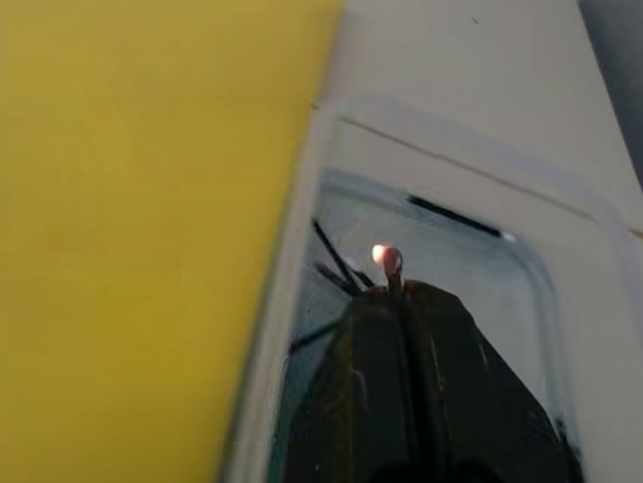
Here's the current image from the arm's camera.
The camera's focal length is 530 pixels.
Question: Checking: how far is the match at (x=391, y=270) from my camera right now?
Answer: Approx. 4.2 inches

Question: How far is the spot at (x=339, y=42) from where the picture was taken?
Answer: Approx. 12.6 inches

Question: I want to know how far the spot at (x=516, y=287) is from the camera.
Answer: Approx. 9.1 inches

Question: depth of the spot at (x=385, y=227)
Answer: Approx. 8.9 inches

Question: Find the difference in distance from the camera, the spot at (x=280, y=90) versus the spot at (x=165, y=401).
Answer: Approx. 3.7 inches

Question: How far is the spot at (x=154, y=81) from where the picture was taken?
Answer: Approx. 9.0 inches

